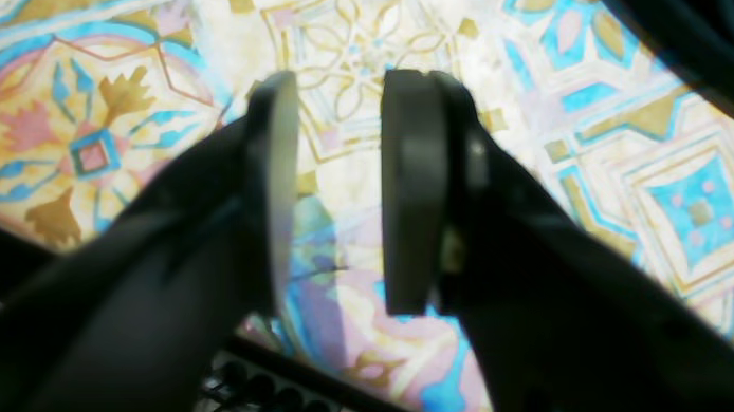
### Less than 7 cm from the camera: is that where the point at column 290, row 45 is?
no

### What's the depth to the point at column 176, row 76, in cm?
17.5 cm

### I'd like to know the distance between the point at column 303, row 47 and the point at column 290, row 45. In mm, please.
4 mm

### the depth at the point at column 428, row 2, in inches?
7.4 in

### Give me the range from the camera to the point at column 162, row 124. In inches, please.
6.8 in

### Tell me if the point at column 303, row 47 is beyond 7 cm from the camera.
yes

